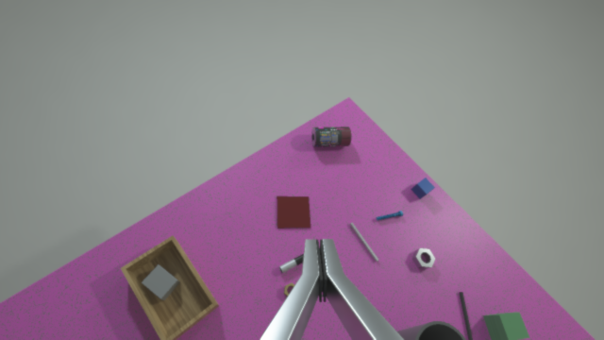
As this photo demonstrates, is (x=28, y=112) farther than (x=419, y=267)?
Yes

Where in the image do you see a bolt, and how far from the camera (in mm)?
(390,215), 465 mm

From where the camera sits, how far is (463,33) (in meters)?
2.21

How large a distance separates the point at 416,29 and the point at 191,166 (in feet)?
5.97

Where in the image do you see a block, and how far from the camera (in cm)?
[160, 282], 35.9 cm

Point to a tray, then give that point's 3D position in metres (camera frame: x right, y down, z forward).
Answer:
[179, 298], at (-0.151, 0.159, 0.371)

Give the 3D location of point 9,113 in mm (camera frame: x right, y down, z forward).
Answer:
(-1321, -254, 1355)

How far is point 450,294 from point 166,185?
1206mm

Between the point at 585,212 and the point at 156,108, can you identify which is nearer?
the point at 156,108

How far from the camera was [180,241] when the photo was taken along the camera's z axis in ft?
1.33

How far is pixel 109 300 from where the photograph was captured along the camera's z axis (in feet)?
1.18

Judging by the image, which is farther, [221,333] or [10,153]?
[10,153]

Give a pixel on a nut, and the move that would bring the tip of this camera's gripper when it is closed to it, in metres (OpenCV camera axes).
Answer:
(427, 256), offset (0.179, 0.093, 0.312)

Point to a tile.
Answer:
(293, 212)

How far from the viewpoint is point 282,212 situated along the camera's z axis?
444mm

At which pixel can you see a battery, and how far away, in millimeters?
(292, 263), 405 millimeters

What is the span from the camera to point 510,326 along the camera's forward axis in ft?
1.29

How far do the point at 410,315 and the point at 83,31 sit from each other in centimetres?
206.0

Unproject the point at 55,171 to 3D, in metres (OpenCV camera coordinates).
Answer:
(-1.045, 0.006, 1.269)

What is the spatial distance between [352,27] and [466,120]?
0.96 meters

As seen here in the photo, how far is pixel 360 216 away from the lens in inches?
18.28

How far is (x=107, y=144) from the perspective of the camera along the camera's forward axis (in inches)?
53.58

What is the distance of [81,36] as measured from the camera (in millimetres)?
1625
